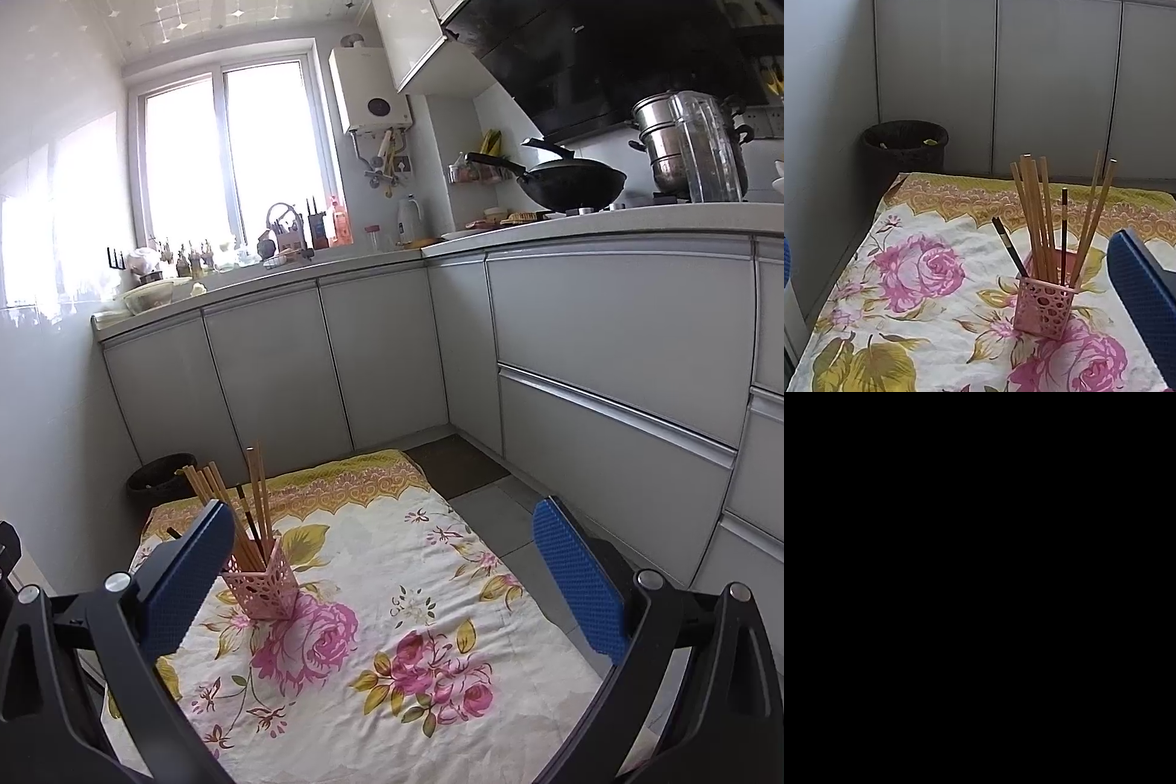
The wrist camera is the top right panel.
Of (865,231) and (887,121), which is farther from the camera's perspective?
(887,121)

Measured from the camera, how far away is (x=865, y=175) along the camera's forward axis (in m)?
1.219

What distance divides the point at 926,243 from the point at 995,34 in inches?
30.25

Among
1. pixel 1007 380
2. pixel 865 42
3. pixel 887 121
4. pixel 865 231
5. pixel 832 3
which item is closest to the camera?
pixel 1007 380

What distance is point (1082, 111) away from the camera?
49.20 inches

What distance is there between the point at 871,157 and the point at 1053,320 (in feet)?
2.506

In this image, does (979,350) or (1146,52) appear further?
(1146,52)

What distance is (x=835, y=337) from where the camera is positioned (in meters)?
0.472

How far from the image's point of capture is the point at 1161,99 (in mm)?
1207

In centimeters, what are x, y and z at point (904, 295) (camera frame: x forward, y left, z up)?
(55.5, 10.7, -14.9)

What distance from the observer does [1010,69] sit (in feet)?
3.918

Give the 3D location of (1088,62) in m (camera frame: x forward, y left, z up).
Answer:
(1.165, -0.355, 0.415)

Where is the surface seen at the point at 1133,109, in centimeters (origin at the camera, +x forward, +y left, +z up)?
(123.5, -52.7, 27.5)

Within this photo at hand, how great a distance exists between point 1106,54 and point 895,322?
40.46 inches

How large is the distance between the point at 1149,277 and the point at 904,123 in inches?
47.81

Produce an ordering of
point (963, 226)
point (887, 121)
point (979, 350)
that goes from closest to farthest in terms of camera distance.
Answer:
1. point (979, 350)
2. point (963, 226)
3. point (887, 121)

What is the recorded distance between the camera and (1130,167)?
134.9cm

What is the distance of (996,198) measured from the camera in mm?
780

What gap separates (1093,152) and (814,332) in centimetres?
109.7

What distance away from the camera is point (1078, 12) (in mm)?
1089

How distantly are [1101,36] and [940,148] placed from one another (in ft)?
2.025

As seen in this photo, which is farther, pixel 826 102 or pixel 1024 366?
pixel 826 102

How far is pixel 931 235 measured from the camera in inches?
26.59
